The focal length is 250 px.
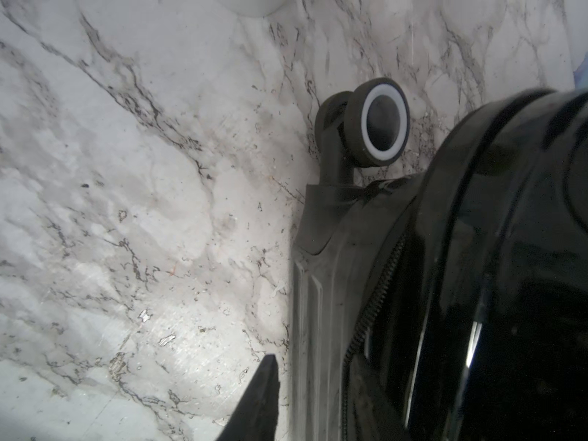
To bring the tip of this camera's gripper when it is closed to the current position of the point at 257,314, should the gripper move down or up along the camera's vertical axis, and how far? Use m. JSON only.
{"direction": "down", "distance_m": 0.021}

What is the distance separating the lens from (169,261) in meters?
0.174

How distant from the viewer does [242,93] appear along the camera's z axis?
0.176m

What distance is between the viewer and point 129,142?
0.515 feet

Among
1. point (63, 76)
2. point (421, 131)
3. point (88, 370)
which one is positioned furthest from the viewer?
point (421, 131)

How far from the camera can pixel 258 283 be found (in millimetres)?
200

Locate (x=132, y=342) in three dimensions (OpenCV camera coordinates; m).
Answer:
(-0.109, 0.077, 0.173)

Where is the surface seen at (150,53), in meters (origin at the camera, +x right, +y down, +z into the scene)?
(-0.086, -0.094, 0.155)

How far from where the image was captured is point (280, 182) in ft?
0.639

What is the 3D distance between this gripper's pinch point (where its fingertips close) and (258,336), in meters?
0.124

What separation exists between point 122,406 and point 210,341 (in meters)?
0.066

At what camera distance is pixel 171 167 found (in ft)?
0.548

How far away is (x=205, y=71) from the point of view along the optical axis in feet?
0.545

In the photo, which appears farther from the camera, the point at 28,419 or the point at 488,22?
the point at 488,22

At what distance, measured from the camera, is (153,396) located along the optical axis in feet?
0.601

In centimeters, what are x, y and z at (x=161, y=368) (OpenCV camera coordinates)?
(-9.5, 10.0, 18.2)

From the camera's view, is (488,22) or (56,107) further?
(488,22)

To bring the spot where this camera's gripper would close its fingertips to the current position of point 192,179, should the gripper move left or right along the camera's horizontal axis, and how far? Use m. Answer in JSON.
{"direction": "left", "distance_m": 0.074}

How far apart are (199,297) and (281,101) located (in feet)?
0.489

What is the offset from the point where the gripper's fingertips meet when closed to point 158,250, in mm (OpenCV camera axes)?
(-95, -32, 76)

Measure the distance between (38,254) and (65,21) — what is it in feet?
0.396

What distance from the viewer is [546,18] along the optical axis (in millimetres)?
292

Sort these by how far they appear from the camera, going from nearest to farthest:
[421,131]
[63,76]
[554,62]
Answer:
[63,76]
[421,131]
[554,62]

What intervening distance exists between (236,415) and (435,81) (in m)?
0.292

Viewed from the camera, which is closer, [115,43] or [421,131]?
[115,43]

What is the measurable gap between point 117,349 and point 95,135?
0.129 metres

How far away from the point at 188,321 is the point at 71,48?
0.168 metres
